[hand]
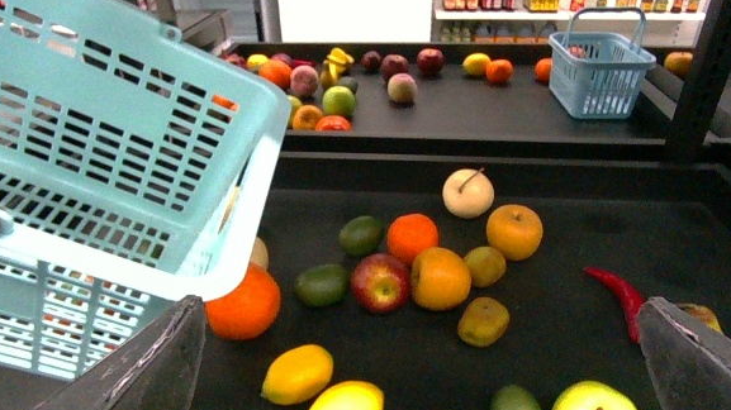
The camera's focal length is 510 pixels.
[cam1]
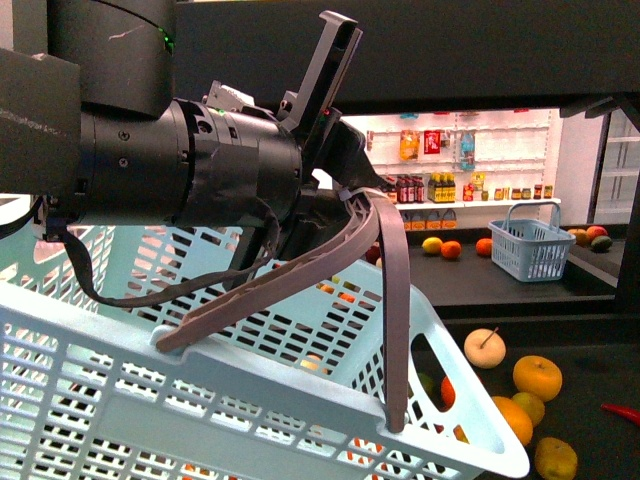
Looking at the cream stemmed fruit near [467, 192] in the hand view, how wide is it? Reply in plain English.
The cream stemmed fruit near [467, 192] in the hand view: about 0.089m.

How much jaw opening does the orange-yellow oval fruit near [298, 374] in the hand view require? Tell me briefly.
Roughly 0.058m.

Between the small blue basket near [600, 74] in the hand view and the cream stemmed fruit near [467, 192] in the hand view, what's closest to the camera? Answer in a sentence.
The cream stemmed fruit is the nearer one.

